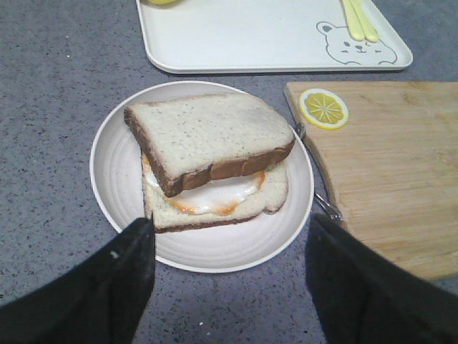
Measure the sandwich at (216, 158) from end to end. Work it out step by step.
Actual span ≈ 13.1 cm
Edges: (141, 169), (290, 149)
Span in pixels = √((290 − 141)² + (169 − 149)²) = 150 px
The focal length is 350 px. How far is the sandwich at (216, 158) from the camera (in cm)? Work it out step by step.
Depth = focal length × actual span / span in pixels = 350 × 13.1 / 150 = 30.6 cm
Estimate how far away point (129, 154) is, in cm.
32.6
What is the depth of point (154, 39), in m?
0.432
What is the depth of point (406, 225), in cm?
33.5
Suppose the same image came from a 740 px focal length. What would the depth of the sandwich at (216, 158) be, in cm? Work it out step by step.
Depth = focal length × actual span / span in pixels = 740 × 13.1 / 150 = 64.6 cm
